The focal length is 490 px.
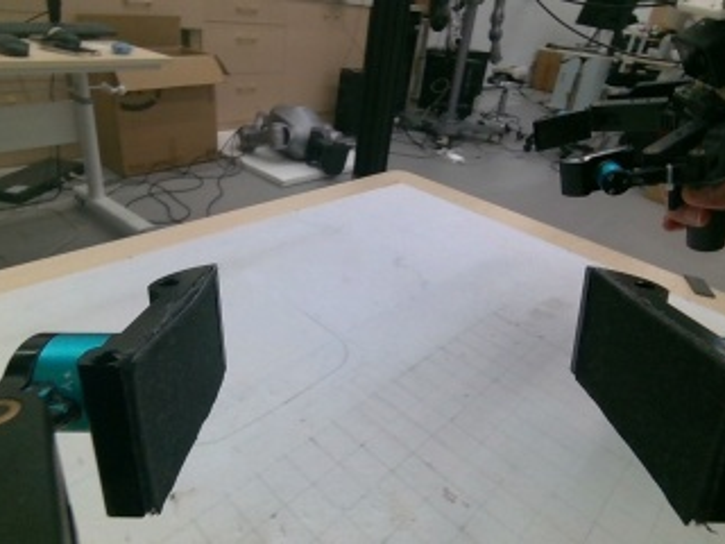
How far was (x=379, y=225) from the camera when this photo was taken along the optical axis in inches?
22.70

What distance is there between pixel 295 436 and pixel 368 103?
4.682 feet

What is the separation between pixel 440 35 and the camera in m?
4.011

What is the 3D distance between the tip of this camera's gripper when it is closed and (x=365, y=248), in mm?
406

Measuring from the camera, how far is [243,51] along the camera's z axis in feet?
9.392

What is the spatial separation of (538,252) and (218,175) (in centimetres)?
216.3

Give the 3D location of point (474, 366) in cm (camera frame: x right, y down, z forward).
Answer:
(8.4, 7.1, 37.2)

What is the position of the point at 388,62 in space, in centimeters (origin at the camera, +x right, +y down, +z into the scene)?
(7.9, -64.4, 151.1)

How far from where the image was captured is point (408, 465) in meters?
0.286

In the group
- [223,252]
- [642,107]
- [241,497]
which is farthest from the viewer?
[223,252]

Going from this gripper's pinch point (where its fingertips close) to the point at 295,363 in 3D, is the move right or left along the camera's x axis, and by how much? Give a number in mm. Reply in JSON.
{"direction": "left", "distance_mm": 55}

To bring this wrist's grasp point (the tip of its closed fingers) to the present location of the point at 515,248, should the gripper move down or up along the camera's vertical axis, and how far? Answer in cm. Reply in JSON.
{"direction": "up", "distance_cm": 3.4}

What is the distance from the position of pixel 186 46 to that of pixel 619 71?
11.490 feet

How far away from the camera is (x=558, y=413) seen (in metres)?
0.339

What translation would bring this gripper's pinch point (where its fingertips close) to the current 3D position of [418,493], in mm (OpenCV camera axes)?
(23, 114, 157)

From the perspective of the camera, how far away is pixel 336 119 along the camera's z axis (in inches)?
131.27

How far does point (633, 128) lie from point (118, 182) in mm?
2346

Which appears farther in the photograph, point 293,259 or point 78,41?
point 78,41

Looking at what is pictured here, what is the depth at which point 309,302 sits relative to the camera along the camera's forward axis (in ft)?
1.375

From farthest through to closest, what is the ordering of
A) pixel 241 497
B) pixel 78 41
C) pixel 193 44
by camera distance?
pixel 193 44 → pixel 78 41 → pixel 241 497

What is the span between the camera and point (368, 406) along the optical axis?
322 millimetres

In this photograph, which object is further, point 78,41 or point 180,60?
point 180,60

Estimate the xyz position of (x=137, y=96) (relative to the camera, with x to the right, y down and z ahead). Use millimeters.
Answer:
(-1013, -788, 2175)

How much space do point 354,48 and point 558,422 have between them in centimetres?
354.3

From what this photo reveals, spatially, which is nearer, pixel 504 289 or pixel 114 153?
pixel 504 289

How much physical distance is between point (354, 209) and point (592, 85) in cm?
417.1

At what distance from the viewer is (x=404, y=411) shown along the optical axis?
323 mm
